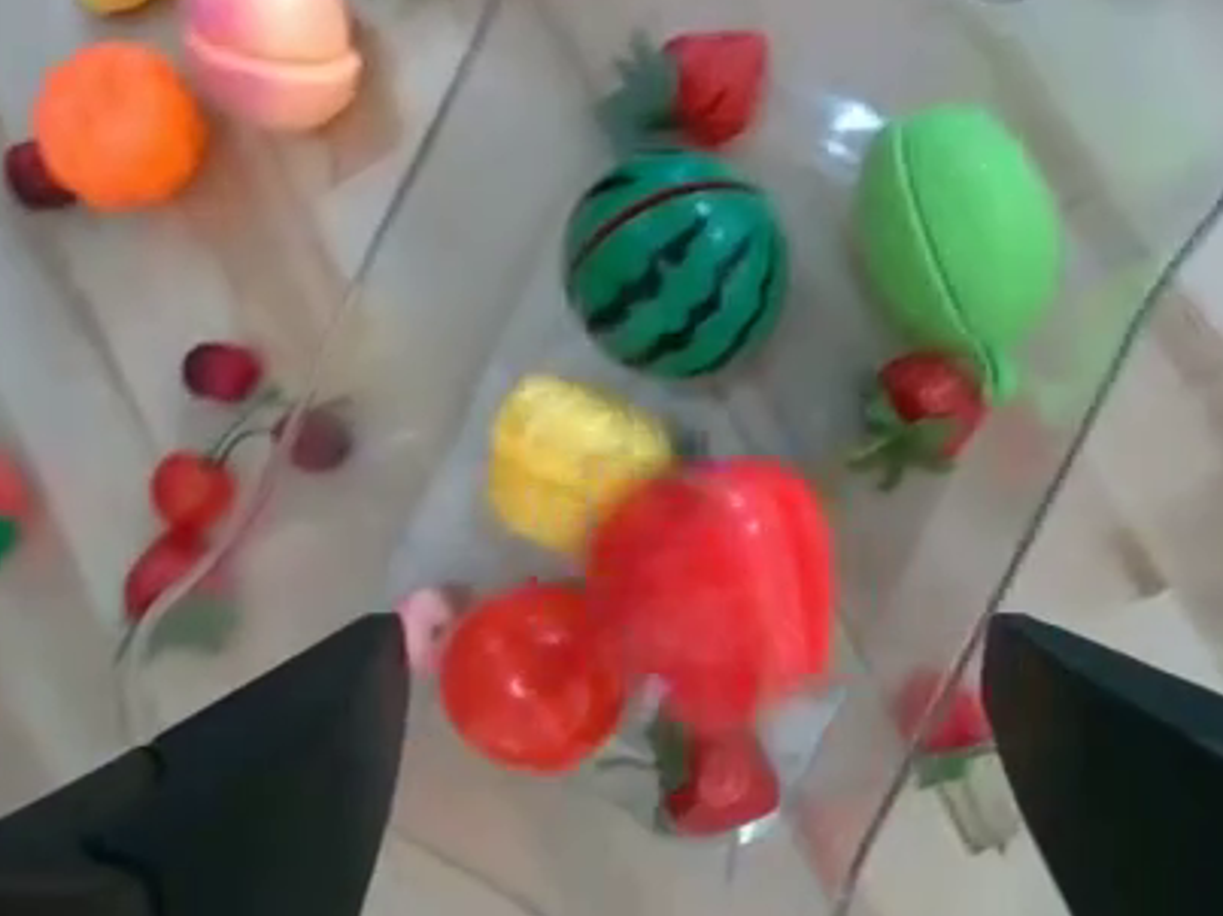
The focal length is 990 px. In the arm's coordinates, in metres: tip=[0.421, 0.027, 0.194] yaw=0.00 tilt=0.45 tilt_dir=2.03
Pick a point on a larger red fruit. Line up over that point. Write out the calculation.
Larger red fruit: at (711, 586)
Spot straight below the gripper: (794, 583)
Gap right in the picture ≈ -0.020 m
Gap up in the picture ≈ -0.001 m
Picture right, in the arm's axes = (cos(yaw), sin(yaw)) = (cos(0.00), sin(0.00)) = (1.000, 0.000)
Picture up, in the arm's axes = (-sin(yaw), cos(yaw)) = (0.000, 1.000)
Move = gap right × picture right + gap up × picture up = -0.020 × (1.000, 0.000) + (-0.001) × (0.000, 1.000) = (-0.020, -0.001) m
New position = tip + move = (0.421, 0.027) + (-0.020, -0.001) = (0.401, 0.026) m
Length of the move = √((-0.020)² + (-0.001)²) = 0.02002 m
Lined up already (within 0.02 m)? 0.02002 ≥ 0.02, so no
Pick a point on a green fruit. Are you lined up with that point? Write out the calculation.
Green fruit: at (960, 235)
Spot straight below the gripper: (794, 583)
Gap right in the picture ≈ 0.043 m
Gap up in the picture ≈ 0.090 m
Picture right, in the arm's axes = (cos(yaw), sin(yaw)) = (cos(0.00), sin(0.00)) = (1.000, 0.000)
Picture up, in the arm's axes = (-sin(yaw), cos(yaw)) = (0.000, 1.000)
Move = gap right × picture right + gap up × picture up = 0.043 × (1.000, 0.000) + 0.090 × (0.000, 1.000) = (0.043, 0.090) m
New position = tip + move = (0.421, 0.027) + (0.043, 0.090) = (0.464, 0.117) m
Length of the move = √(0.043² + 0.090²) = 0.100 m
Lined up (within 0.02 m)? 0.100 ≥ 0.02, so no
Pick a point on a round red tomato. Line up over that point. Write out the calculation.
Round red tomato: at (529, 674)
Spot straight below the gripper: (794, 583)
Gap right in the picture ≈ -0.072 m
Gap up in the picture ≈ -0.027 m
Picture right, in the arm's axes = (cos(yaw), sin(yaw)) = (cos(0.00), sin(0.00)) = (1.000, 0.000)
Picture up, in the arm's axes = (-sin(yaw), cos(yaw)) = (0.000, 1.000)
Move = gap right × picture right + gap up × picture up = -0.072 × (1.000, 0.000) + (-0.027) × (0.000, 1.000) = (-0.072, -0.027) m
New position = tip + move = (0.421, 0.027) + (-0.072, -0.027) = (0.349, 0.000) m
Length of the move = √((-0.072)² + (-0.027)²) = 0.077 m
Lined up already (within 0.02 m)? 0.077 ≥ 0.02, so no
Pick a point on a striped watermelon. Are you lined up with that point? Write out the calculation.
Striped watermelon: at (672, 262)
Spot straight below the gripper: (794, 583)
Gap right in the picture ≈ -0.031 m
Gap up in the picture ≈ 0.083 m
Picture right, in the arm's axes = (cos(yaw), sin(yaw)) = (cos(0.00), sin(0.00)) = (1.000, 0.000)
Picture up, in the arm's axes = (-sin(yaw), cos(yaw)) = (0.000, 1.000)
Move = gap right × picture right + gap up × picture up = -0.031 × (1.000, 0.000) + 0.083 × (0.000, 1.000) = (-0.031, 0.083) m
New position = tip + move = (0.421, 0.027) + (-0.031, 0.083) = (0.390, 0.110) m
Length of the move = √((-0.031)² + 0.083²) = 0.089 m
Lined up (within 0.02 m)? 0.089 ≥ 0.02, so no
